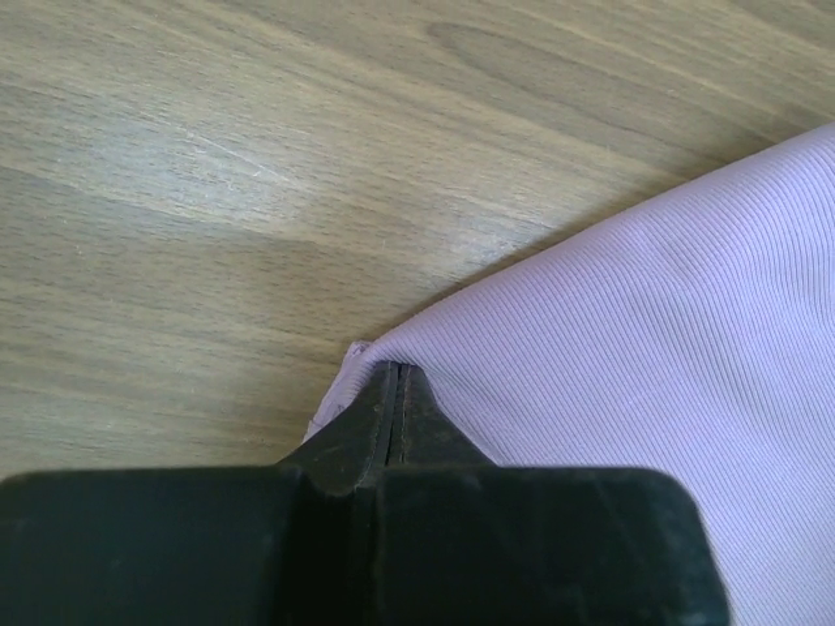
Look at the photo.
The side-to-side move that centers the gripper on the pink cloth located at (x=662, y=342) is 8 cm to the right.
